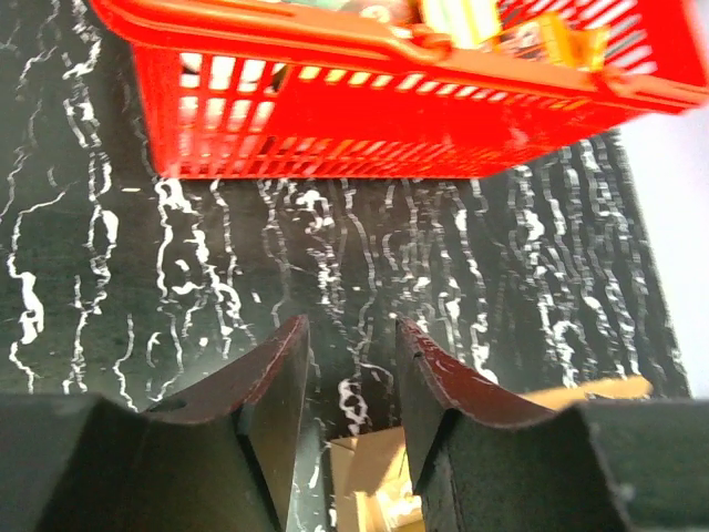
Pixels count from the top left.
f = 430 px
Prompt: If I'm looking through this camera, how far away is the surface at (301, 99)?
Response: The camera is separated from the surface at (301, 99) by 10.3 inches.

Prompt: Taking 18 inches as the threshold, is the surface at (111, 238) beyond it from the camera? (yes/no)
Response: No

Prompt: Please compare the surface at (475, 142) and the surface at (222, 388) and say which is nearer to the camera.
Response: The nearer to the camera, of the surface at (475, 142) and the surface at (222, 388), is the surface at (222, 388).

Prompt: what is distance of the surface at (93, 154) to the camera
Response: The scene depth at the surface at (93, 154) is 14.0 inches.

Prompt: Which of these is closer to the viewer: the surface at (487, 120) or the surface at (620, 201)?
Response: Looking at the surface at (487, 120) and the surface at (620, 201), the camera sits closer to the surface at (487, 120).

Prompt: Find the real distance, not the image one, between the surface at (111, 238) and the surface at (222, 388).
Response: A straight line from the surface at (111, 238) to the surface at (222, 388) would be 12.7 inches long.

